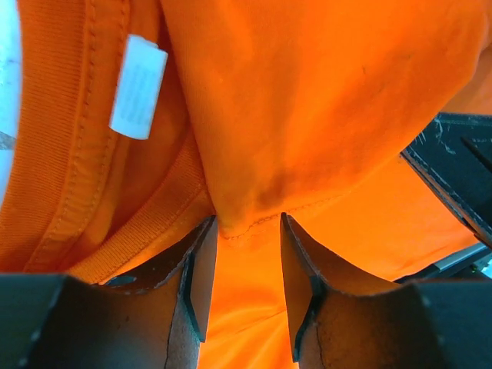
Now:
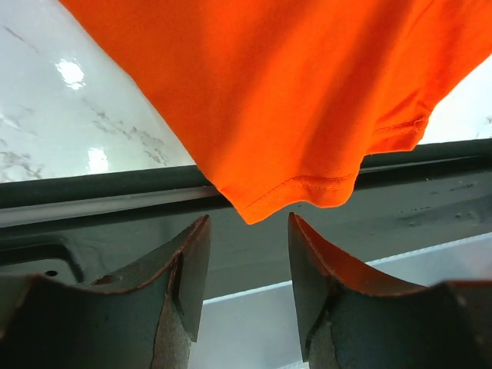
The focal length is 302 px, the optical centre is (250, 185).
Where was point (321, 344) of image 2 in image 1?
on the gripper
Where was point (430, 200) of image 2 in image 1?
hidden
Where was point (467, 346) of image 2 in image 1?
on the gripper
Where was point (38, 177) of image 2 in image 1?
out of view
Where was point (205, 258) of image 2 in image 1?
on the gripper
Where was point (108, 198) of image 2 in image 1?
out of view
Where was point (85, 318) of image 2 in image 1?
on the gripper
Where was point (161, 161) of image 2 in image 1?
out of view
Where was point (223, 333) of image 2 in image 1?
out of view
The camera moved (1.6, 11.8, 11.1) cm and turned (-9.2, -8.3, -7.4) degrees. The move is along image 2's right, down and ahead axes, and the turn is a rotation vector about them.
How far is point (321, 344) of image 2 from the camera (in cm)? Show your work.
Same point in image 1: it moves with the camera, so can't triangulate
Depth ~ 7.9 cm
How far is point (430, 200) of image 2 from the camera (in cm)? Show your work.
Same point in image 1: hidden, so can't triangulate
Depth ~ 26.5 cm
